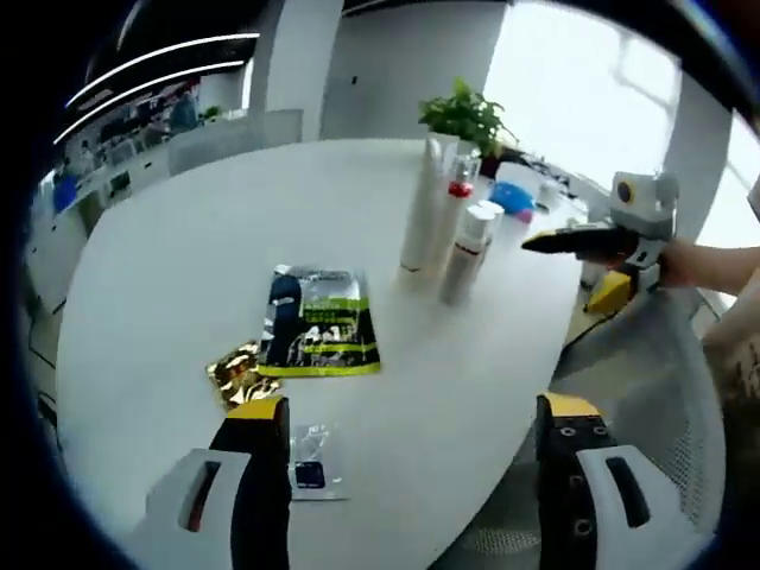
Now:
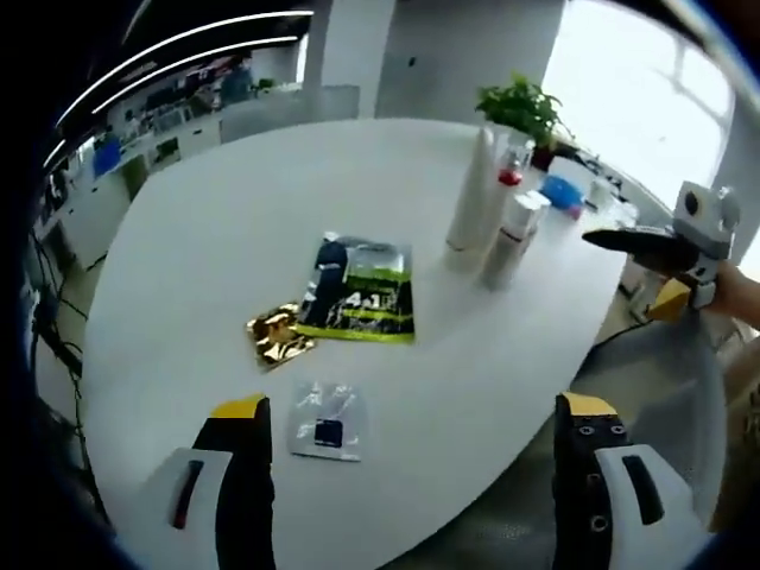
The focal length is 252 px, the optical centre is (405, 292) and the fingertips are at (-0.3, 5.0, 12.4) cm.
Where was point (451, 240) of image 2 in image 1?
[405, 261]
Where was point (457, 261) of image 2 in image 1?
[413, 282]
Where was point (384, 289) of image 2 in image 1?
[343, 320]
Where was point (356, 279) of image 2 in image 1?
[313, 312]
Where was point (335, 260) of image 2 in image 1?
[289, 294]
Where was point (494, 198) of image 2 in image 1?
[446, 213]
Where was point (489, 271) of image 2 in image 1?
[447, 288]
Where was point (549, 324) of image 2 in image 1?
[515, 333]
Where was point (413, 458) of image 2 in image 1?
[402, 488]
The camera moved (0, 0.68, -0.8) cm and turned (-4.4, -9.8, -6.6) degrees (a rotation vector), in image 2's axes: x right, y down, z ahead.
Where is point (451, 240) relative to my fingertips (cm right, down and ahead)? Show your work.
Match in image 1: (405, 261)
Lens distortion: small
Without the rotation = (405, 261) rotated by (4.4, 9.8, 6.6) degrees = (454, 243)
Shift in x = 454 - 451 = 3 px, too small to triangulate
Depth by eye ≈ 29.5 cm
Right of the camera ≈ 5.6 cm
Down from the camera ≈ -6.2 cm
Offset = (right, down, depth) - fingertips = (5.6, -6.2, 29.5) - (-0.3, 5.0, 12.4) = (5.9, -11.2, 17.1) cm
If I closed now, would that point be between the fingertips? no
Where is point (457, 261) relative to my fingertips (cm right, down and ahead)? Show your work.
Match in image 1: (413, 282)
Lens distortion: small
Without the rotation = (413, 282) rotated by (4.4, 9.8, 6.6) degrees = (459, 266)
Shift in y = 266 - 261 = 5 px, too small to triangulate
Depth by eye ≈ 31.4 cm
Right of the camera ≈ 6.7 cm
Down from the camera ≈ -3.8 cm
Offset = (right, down, depth) - fingertips = (6.7, -3.8, 31.4) - (-0.3, 5.0, 12.4) = (7.0, -8.8, 19.0) cm
If I closed now, would that point be between the fingertips? no
